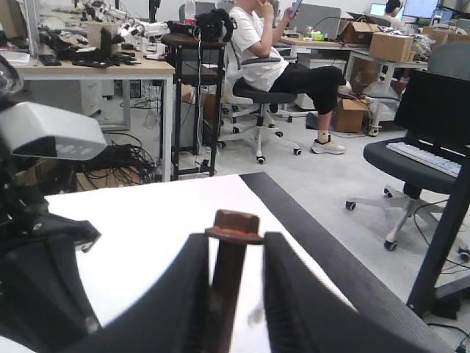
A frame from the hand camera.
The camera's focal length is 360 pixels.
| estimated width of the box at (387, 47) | 0.19 m |
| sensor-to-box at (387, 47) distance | 2.74 m |
